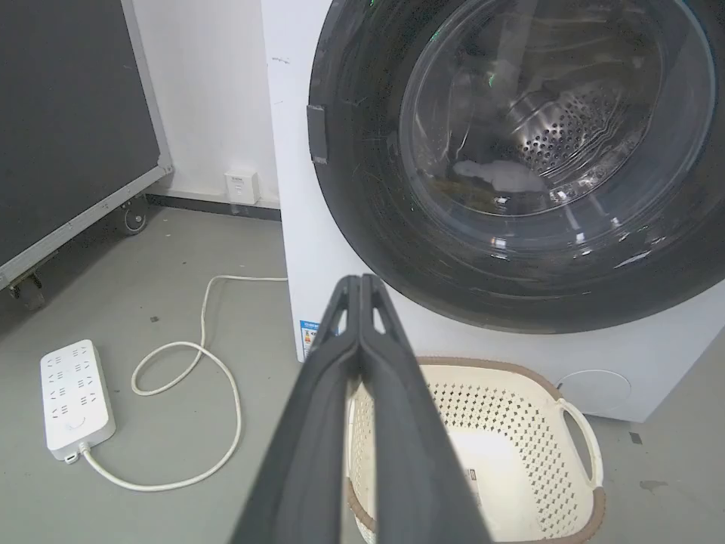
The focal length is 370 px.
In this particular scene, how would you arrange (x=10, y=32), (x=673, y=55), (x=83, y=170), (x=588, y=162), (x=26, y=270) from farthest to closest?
(x=83, y=170) → (x=26, y=270) → (x=10, y=32) → (x=588, y=162) → (x=673, y=55)

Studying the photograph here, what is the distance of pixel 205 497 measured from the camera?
54.3 cm

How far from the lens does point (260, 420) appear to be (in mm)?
643

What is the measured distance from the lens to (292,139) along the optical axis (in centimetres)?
44.2

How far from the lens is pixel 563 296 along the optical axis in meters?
0.441

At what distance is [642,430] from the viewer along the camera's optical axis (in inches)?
25.02

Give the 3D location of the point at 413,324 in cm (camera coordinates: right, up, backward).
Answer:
(7.7, -8.2, -57.4)

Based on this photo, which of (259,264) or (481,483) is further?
(259,264)

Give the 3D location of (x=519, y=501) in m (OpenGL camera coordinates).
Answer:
(0.228, -0.334, -0.535)

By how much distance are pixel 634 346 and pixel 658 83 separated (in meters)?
0.351

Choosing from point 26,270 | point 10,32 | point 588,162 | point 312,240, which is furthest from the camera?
point 26,270

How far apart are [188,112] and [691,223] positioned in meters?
1.179

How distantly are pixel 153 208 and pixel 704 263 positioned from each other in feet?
4.728

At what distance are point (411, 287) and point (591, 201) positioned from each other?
0.242 m

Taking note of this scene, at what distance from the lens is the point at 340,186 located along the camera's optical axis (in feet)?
1.426

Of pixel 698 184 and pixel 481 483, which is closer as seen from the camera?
pixel 698 184

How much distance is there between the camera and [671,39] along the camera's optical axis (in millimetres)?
321

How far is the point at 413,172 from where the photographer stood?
1.475 feet

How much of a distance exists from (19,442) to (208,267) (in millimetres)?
525

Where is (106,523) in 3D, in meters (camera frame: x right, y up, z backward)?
(-0.362, -0.356, -0.512)

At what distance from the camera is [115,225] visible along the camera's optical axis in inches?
43.46

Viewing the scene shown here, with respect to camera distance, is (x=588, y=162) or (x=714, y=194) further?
(x=588, y=162)

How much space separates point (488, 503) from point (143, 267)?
0.972 metres
